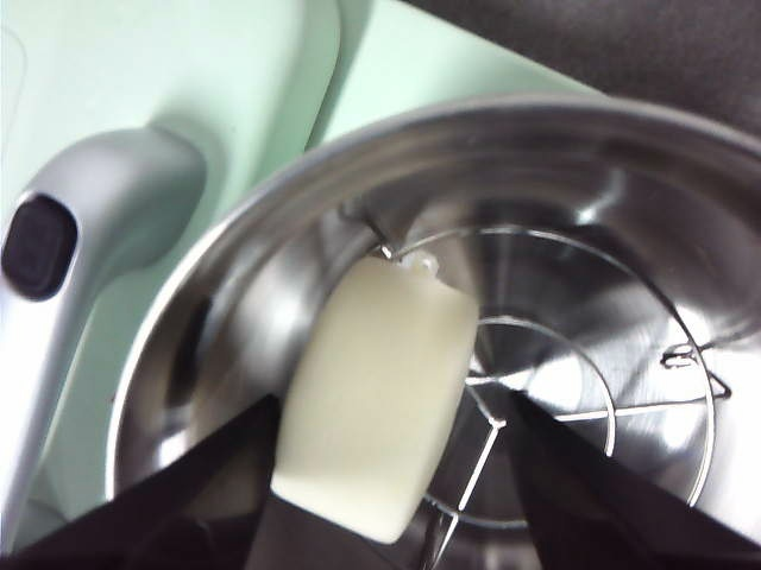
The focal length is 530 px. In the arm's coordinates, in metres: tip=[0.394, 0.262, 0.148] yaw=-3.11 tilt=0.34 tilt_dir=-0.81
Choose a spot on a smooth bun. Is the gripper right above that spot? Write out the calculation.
Smooth bun: at (381, 343)
Spot straight below the gripper: (394, 411)
Gap right in the picture ≈ 0.002 m
Gap up in the picture ≈ 0.020 m
Picture right, in the arm's axes = (cos(yaw), sin(yaw)) = (cos(-3.11), sin(-3.11)) = (-1.000, -0.032)
Picture up, in the arm's axes = (-sin(yaw), cos(yaw)) = (0.032, -1.000)
Move = gap right * picture right + gap up * picture up = 0.002 * (-1.000, -0.032) + 0.020 * (0.032, -1.000) = (-0.001, -0.020) m
New position = tip + move = (0.394, 0.262) + (-0.001, -0.020) = (0.393, 0.242) m
Length of the move = sqrt((-0.001)^2 + (-0.020)^2) = 0.02002 m
Lined up (within 0.02 m)? 0.02002 >= 0.02, so no
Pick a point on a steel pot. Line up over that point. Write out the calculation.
Steel pot: at (571, 119)
Spot straight below the gripper: (394, 411)
Gap right in the picture ≈ 0.033 m
Gap up in the picture ≈ 0.060 m
Picture right, in the arm's axes = (cos(yaw), sin(yaw)) = (cos(-3.11), sin(-3.11)) = (-1.000, -0.032)
Picture up, in the arm's axes = (-sin(yaw), cos(yaw)) = (0.032, -1.000)
Move = gap right * picture right + gap up * picture up = 0.033 * (-1.000, -0.032) + 0.060 * (0.032, -1.000) = (-0.031, -0.061) m
New position = tip + move = (0.394, 0.262) + (-0.031, -0.061) = (0.363, 0.201) m
Length of the move = sqrt((-0.031)^2 + (-0.061)^2) = 0.068 m
Lined up before moving (within 0.02 m)? 0.068 >= 0.02, so no
